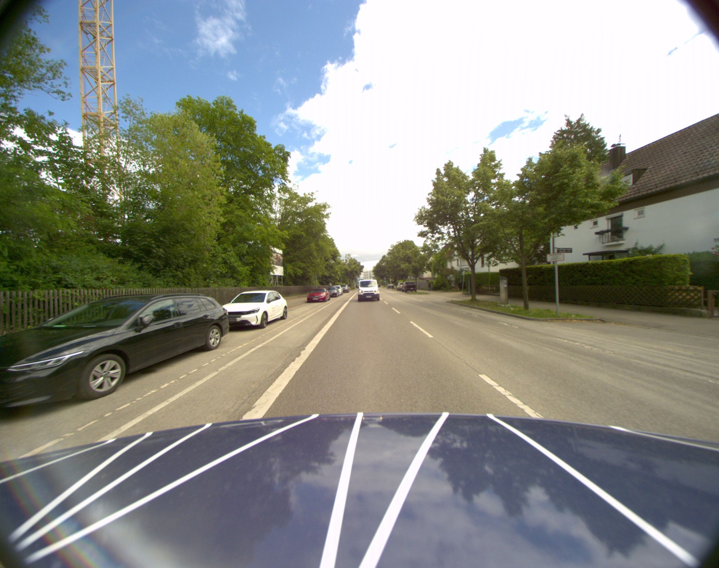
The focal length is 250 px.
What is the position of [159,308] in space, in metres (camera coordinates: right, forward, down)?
(-4.08, 5.11, 0.44)

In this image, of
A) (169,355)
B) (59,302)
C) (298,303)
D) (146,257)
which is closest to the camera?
(169,355)

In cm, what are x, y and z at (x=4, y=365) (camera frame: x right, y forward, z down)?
(-433, 307, 95)

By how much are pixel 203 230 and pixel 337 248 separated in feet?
156

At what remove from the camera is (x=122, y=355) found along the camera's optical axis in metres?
4.05

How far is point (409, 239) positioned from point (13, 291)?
3023 inches

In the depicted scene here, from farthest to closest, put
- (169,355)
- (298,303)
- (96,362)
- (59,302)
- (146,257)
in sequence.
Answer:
1. (298,303)
2. (146,257)
3. (59,302)
4. (169,355)
5. (96,362)

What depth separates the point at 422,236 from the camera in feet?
58.7

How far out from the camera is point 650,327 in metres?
8.40

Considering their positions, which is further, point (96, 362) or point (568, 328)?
point (568, 328)

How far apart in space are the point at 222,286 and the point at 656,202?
26372mm

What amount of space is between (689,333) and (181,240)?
1916 centimetres

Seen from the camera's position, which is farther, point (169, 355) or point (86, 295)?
point (86, 295)

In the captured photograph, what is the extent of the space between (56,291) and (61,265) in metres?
1.17

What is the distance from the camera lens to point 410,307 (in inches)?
639

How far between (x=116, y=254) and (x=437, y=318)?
1439 centimetres

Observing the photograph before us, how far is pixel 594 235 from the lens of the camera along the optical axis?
1839 cm

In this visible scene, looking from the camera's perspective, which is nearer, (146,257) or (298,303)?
(146,257)

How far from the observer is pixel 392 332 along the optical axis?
850cm

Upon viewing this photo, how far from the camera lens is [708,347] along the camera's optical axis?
607cm

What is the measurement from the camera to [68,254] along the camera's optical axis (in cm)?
949

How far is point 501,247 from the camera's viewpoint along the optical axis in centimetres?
1904

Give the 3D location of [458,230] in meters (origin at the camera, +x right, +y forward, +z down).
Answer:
(6.43, 16.60, -3.72)
